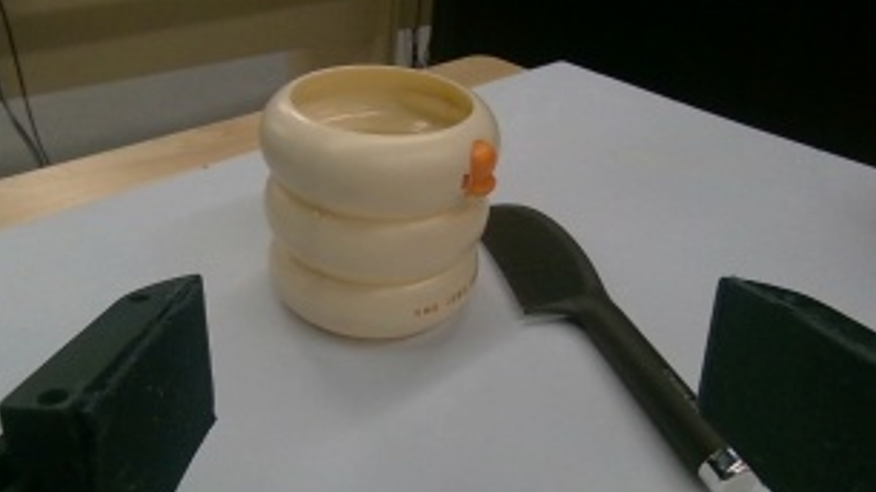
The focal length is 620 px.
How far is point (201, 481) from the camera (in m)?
0.23
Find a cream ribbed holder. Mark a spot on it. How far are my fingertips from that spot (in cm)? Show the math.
Where the fingertips would meet: pixel (445, 342), depth ≈ 11.4 cm
Cream ribbed holder: pixel (382, 141), depth ≈ 23.2 cm
Forward = object depth - fingertip depth = 23.2 - 11.4 = 11.8 cm
Right of the fingertips ≈ -1.3 cm
Down from the fingertips ≈ -6.7 cm
Total distance = √(forward² + right² + down²) = √(11.8² + (-1.3)² + (-6.7)²) = 13.6 cm
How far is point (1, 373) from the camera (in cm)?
26.3
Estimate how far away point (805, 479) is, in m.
0.08
